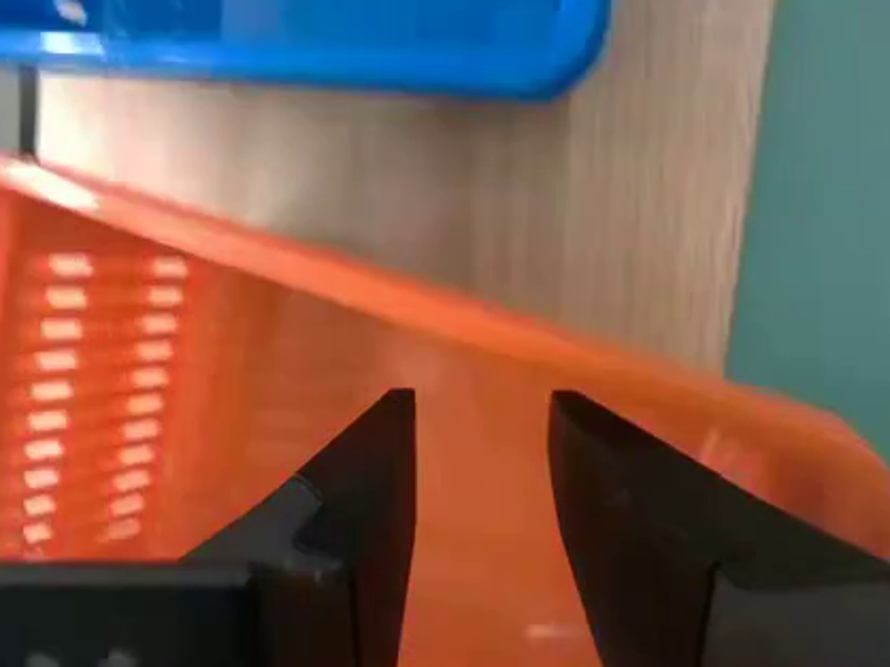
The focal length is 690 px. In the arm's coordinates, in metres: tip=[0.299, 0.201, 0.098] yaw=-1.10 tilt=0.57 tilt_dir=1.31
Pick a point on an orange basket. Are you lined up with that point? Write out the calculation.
Orange basket: pixel (160, 399)
Spot straight below the gripper: (594, 375)
Gap right in the image ≈ -0.098 m
Gap up in the image ≈ -0.005 m
Image right, in the arm's axes = (cos(yaw), sin(yaw)) = (cos(-1.10), sin(-1.10)) = (0.454, -0.891)
Image up, in the arm's axes = (-sin(yaw), cos(yaw)) = (0.891, 0.454)
Move = gap right × image right + gap up × image up = -0.098 × (0.454, -0.891) + (-0.005) × (0.891, 0.454) = (-0.049, 0.085) m
Target = tip + move = (0.299, 0.201) + (-0.049, 0.085) = (0.250, 0.286) m
Length of the move = √((-0.049)² + 0.085²) = 0.098 m
Lined up (within 0.02 m)? 0.098 ≥ 0.02, so no
